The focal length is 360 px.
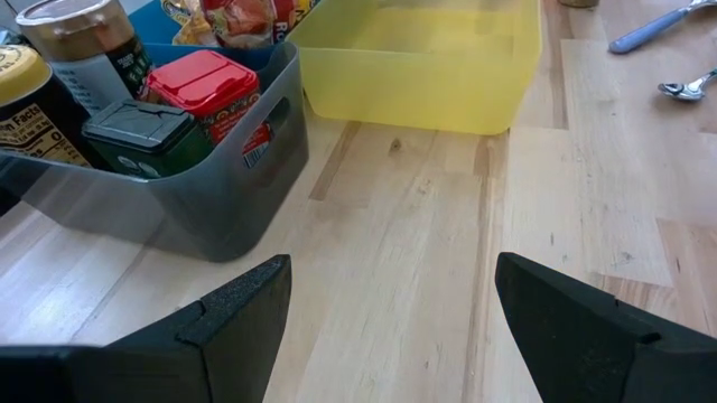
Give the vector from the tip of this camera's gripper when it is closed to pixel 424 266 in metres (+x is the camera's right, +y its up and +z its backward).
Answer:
(0.026, -0.017, -0.102)

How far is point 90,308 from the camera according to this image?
213 millimetres

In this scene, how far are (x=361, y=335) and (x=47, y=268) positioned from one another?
8.36 inches

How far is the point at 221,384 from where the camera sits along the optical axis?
6.6cm

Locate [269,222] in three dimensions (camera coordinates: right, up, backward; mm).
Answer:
(-62, -11, -242)

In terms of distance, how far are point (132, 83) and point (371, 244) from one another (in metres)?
0.198

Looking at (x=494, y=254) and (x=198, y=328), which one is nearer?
(x=198, y=328)

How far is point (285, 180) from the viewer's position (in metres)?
0.251

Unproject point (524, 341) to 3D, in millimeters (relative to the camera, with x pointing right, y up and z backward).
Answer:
(41, -35, -92)

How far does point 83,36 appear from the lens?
0.717 ft

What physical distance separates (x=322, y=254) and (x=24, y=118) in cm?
17.8

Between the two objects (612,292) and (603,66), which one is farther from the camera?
(603,66)

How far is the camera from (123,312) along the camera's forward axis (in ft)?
0.683

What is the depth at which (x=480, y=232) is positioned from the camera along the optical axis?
223 millimetres

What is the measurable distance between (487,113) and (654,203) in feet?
0.393

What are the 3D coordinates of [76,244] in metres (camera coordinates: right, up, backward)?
(-0.195, -0.027, -0.245)

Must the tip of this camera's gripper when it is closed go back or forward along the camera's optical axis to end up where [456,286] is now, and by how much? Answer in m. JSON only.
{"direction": "forward", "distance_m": 0.092}

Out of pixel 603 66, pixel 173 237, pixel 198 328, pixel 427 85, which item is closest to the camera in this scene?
pixel 198 328

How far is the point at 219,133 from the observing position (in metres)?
0.211

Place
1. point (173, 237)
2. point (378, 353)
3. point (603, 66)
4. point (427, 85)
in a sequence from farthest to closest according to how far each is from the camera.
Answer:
point (603, 66) → point (427, 85) → point (173, 237) → point (378, 353)

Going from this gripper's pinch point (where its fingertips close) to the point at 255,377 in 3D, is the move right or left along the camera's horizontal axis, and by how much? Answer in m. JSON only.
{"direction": "left", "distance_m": 0.034}

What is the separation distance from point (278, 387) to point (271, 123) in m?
0.143

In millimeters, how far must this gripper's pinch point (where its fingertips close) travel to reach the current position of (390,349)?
90

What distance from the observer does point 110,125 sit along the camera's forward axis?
0.185 metres

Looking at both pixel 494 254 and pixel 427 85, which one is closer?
pixel 494 254

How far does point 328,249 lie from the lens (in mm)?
225

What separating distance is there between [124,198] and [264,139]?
7.9 cm
